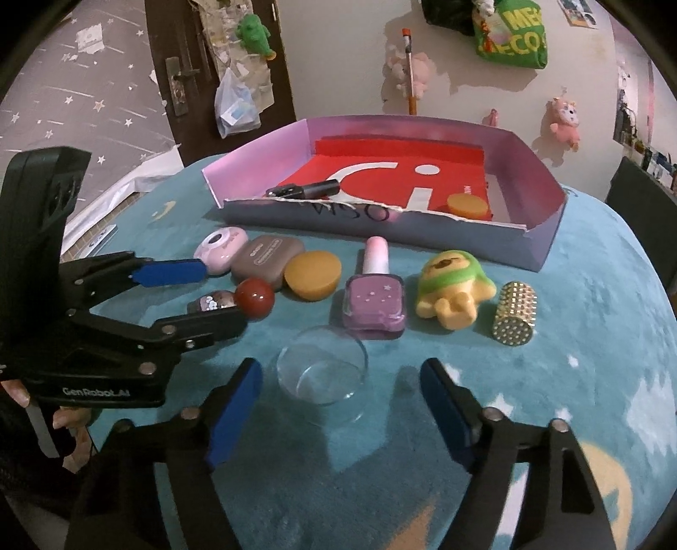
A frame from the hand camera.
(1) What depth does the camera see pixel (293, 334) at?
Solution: Roughly 0.154 meters
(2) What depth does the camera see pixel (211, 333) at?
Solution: Roughly 0.118 meters
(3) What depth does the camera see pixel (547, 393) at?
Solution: Roughly 0.101 meters
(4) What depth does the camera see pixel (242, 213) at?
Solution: Roughly 0.229 meters
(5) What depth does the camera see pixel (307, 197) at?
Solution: Roughly 0.251 meters
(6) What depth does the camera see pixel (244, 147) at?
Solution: Roughly 0.258 meters
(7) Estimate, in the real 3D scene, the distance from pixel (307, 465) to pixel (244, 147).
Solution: Roughly 0.313 meters
